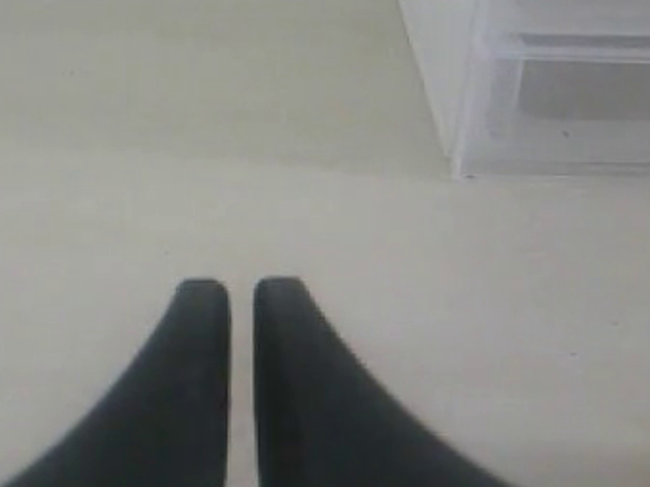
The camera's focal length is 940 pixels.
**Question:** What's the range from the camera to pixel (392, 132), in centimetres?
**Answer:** 51.3 cm or so.

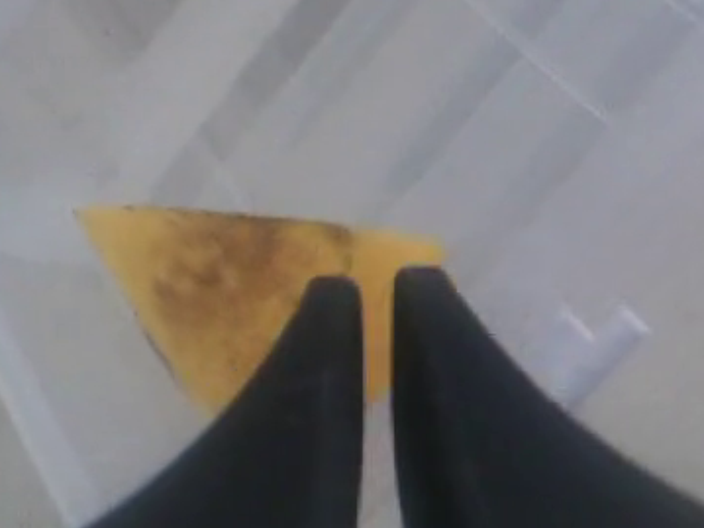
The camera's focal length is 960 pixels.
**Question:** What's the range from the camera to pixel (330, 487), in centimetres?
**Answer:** 7.4 cm or so.

